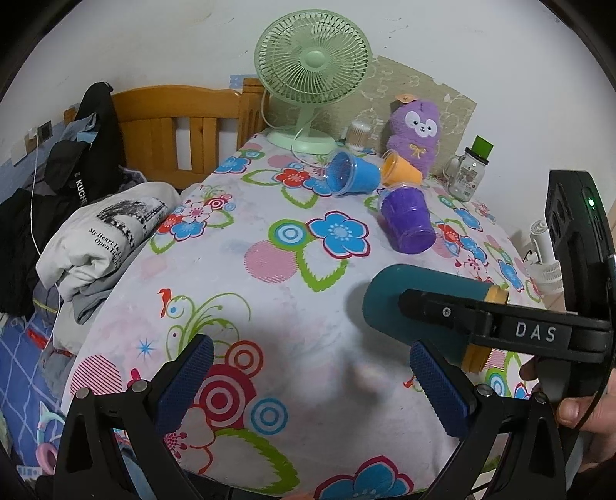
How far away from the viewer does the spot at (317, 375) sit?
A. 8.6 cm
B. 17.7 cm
B
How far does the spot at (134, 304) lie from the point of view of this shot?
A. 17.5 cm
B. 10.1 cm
A
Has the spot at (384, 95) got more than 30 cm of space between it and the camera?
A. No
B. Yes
B
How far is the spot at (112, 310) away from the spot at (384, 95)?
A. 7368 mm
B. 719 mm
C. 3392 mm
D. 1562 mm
B
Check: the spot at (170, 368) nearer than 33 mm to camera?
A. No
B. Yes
A
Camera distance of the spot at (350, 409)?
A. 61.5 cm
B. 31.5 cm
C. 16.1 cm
C
